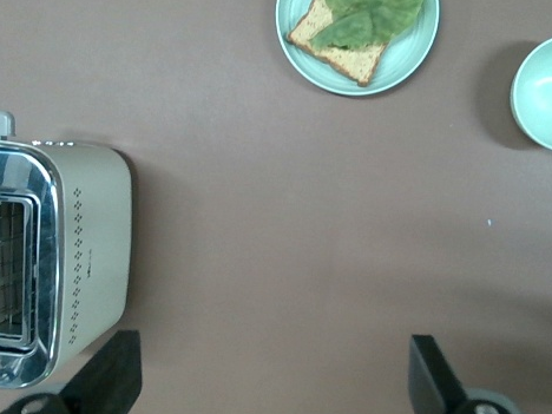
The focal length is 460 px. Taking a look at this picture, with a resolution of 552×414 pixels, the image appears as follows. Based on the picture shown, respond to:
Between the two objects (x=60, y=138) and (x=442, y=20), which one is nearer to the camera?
(x=442, y=20)

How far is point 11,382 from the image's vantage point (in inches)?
19.78

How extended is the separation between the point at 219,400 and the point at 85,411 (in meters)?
0.57

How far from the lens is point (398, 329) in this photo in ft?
1.98

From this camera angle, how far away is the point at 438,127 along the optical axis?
0.57m

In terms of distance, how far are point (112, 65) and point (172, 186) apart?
18.0 centimetres

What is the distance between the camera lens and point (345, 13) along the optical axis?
0.54 metres

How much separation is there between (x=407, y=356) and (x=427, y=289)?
9.5 cm

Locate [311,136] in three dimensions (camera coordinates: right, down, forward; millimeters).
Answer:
(47, -92, 588)

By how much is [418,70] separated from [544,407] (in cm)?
47.3

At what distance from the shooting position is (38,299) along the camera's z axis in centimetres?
47.8

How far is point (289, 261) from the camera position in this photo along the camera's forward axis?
611 millimetres

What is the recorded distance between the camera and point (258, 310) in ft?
2.05

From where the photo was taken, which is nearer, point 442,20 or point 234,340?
point 442,20

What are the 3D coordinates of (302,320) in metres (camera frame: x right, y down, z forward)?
(0.037, 0.151, 0.619)

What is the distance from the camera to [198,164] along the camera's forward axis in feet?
2.01

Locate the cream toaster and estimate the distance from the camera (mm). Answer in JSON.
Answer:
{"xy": [89, 253], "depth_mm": 524}
